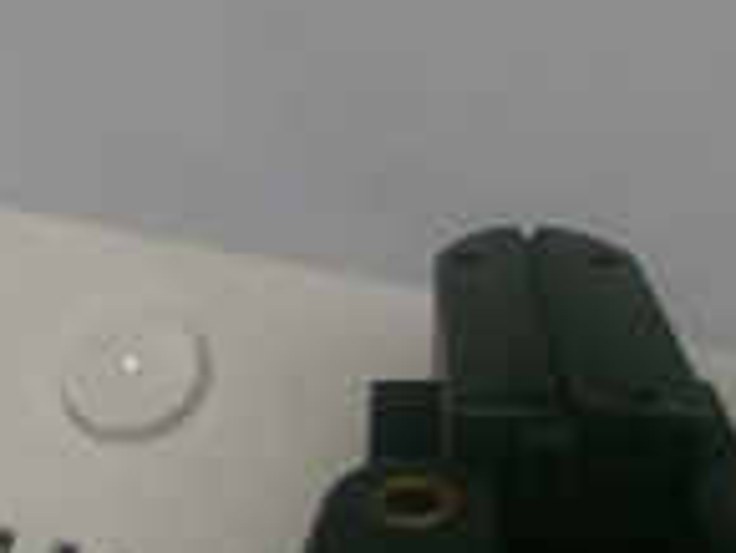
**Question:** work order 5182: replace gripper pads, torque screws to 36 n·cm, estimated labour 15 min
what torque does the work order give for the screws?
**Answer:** the work order says to torque the screws to 36 n·cm.

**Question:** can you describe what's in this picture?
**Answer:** a dark gripper with two jaws close together comes in from the lower right. to its left, a round, pale disc with a small bright spot sits on an off-white surface, and the area behind is plain grey. the photo is rather blurry.

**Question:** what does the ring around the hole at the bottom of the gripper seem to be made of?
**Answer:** it looks like a brass-coloured metal.

**Question:** What is the true 3D distance from the round button near (139, 372) to the spot at (144, 43)? Tell me briefly.
**Answer:** Close to 8.2 centimetres.

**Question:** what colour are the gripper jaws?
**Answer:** black or very dark grey

